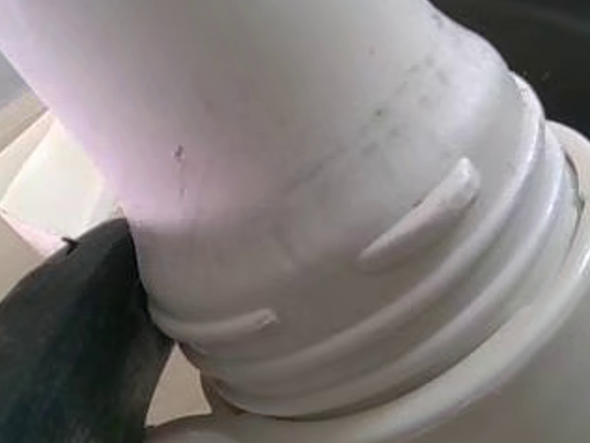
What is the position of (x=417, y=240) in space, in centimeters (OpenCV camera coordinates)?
(1.0, 0.2, 6.5)

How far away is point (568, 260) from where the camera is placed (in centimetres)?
7.1

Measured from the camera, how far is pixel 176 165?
70 mm

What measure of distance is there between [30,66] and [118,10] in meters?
0.012

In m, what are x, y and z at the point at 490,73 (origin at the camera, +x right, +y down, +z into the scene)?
(0.018, -0.014, 0.069)

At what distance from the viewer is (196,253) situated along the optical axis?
7.4cm

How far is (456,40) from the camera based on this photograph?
70 mm

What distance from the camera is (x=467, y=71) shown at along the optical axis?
0.068m

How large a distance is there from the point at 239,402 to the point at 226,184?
0.081 feet

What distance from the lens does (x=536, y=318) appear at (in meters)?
0.069

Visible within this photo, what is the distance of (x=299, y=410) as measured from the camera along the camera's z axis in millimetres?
75

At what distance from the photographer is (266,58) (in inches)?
2.54

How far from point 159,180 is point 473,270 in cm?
3.0

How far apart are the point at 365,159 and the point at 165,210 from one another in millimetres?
21
